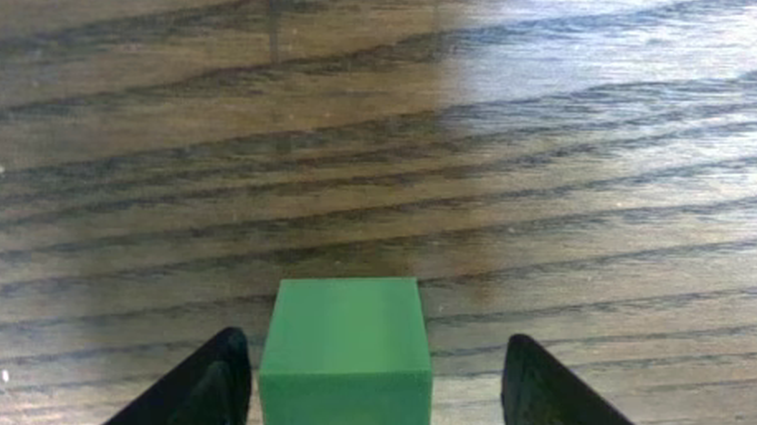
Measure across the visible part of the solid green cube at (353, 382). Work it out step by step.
Real size ≈ 2.5 cm
Opposite edges: (260, 382), (430, 382)
Apparent size = 430 - 260 = 170 px
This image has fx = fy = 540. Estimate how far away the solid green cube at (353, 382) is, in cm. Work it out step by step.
Distance = focal length × real size / apparent size = 540 × 2.5 / 170 = 7.9 cm
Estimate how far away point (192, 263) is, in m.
0.100
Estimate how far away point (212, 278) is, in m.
0.101
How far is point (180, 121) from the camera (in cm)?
9.0
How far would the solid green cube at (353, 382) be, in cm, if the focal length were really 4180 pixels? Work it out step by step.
Distance = focal length × real size / apparent size = 4180 × 2.5 / 170 = 61.5 cm
